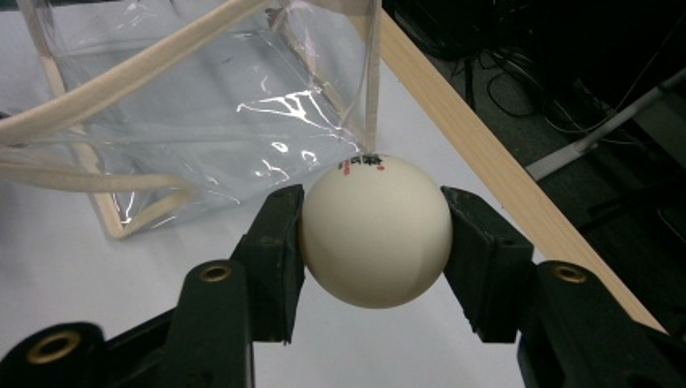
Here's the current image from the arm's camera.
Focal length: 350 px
The white ping-pong ball measures 3.7 cm across.
The distance between the lens and the white ping-pong ball is 7.9 cm.
